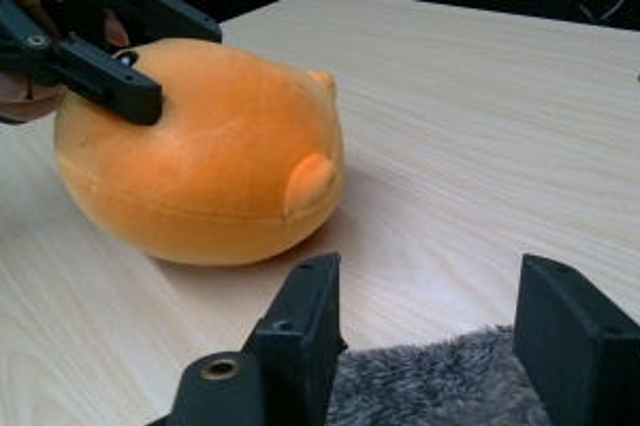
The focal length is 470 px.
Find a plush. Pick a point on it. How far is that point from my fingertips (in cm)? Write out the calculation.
Where the fingertips would meet: pixel (420, 282), depth ≈ 11.2 cm
Plush: pixel (212, 186), depth ≈ 20.4 cm
Ahead = object depth - fingertip depth = 20.4 - 11.2 = 9.2 cm
Right of the fingertips ≈ -8.4 cm
Down from the fingertips ≈ -3.7 cm
Distance = √(ahead² + right² + down²) = √(9.2² + (-8.4)² + (-3.7)²) = 13.0 cm
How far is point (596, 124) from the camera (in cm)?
32.3
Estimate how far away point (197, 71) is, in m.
0.21
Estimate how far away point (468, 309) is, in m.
0.22
